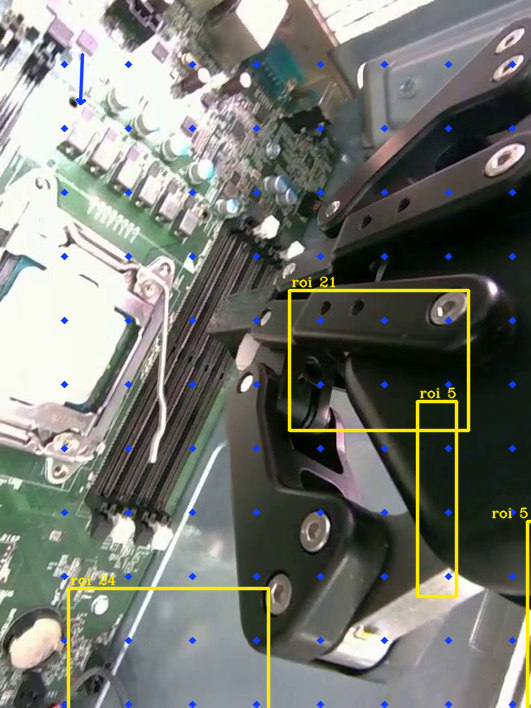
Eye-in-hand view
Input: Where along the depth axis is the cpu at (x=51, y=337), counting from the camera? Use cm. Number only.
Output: 15.9
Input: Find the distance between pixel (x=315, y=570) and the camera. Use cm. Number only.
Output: 6.9
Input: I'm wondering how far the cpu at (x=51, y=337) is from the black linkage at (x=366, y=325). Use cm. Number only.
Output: 12.5
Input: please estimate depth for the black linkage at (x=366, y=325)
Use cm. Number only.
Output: 7.9
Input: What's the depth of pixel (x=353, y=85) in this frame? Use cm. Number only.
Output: 20.3
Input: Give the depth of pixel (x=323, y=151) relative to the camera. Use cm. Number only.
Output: 24.3
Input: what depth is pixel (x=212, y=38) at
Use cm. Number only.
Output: 18.2
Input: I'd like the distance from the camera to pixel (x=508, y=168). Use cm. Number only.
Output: 6.4
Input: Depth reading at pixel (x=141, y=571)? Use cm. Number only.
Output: 21.1
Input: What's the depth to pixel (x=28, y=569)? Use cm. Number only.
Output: 17.5
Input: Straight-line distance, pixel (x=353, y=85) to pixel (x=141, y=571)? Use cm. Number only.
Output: 25.2
